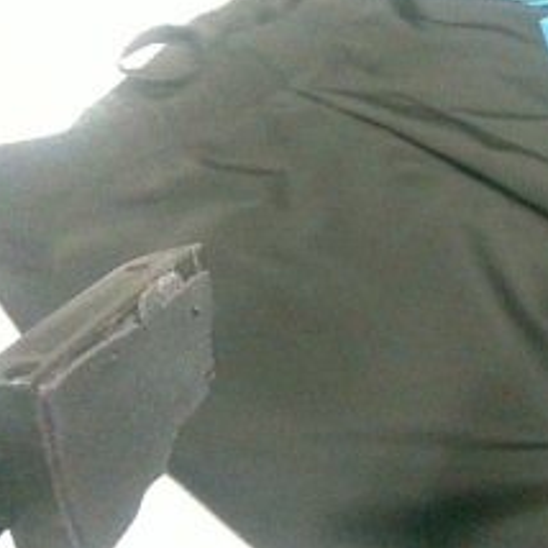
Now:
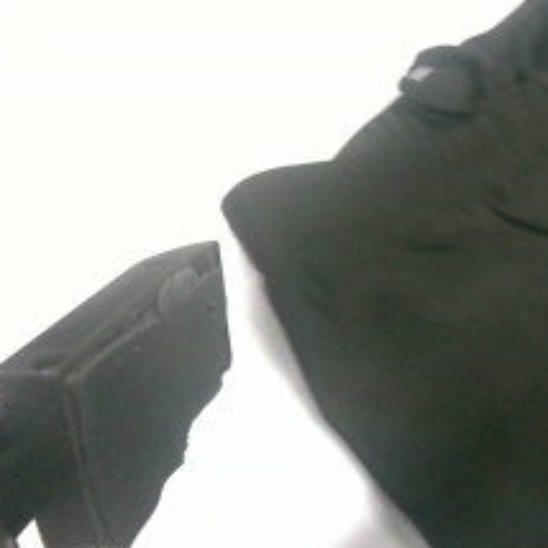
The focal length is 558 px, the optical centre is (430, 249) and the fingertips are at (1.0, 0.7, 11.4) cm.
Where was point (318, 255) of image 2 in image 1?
[22, 223]
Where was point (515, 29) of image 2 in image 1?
[244, 1]
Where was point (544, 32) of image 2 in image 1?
out of view
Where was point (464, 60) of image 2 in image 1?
[189, 35]
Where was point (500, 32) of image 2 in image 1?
[231, 5]
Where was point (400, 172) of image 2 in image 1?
[116, 142]
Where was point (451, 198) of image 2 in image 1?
[161, 156]
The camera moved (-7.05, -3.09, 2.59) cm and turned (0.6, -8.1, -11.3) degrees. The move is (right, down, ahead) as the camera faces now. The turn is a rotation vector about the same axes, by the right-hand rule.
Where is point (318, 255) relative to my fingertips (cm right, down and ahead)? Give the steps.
Match in image 1: (22, 223)
Lens distortion: small
Corrected for the turn = (22, 223) rotated by (-0.6, 8.1, 11.3) degrees = (143, 165)
Shift in x = 143 - 318 = -175 px
Pixels from centre = 143 - 430 = -287 px
Depth = (focal length * move right - pixels from centre * move ahead) / shift = (558 * (-7.05) - (-287) * 2.59) / (-175) = (-3933.9 - (-743.33)) / (-175) = -3190.57 / (-175) = 18.2 cm
Right of the camera = (x - centre x) * depth / focal length = (318 - 430) * 18.2 / 558 = -3.7 cm
Down from the camera = (y - centre y) * depth / focal length = (255 - 249) * 18.2 / 558 = 0.2 cm
Offset = (right, down, depth) - fingertips = (-3.7, 0.2, 18.2) - (1.0, 0.7, 11.4) = (-4.7, -0.5, 6.8) cm
Between the fingers? no
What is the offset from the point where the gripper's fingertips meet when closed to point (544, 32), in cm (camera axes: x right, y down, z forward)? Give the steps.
Match in image 1: out of view, so can't triangulate
Depth by eye ~ 25.0 cm
Right of the camera = (x - centre x) * depth / focal length = (544 - 430) * 25.0 / 558 = 5.1 cm
Down from the camera = (y - centre y) * depth / focal length = (32 - 249) * 25.0 / 558 = -9.7 cm
Offset = (right, down, depth) - fingertips = (5.1, -9.7, 25.0) - (1.0, 0.7, 11.4) = (4.1, -10.4, 13.6) cm
Between the fingers? no
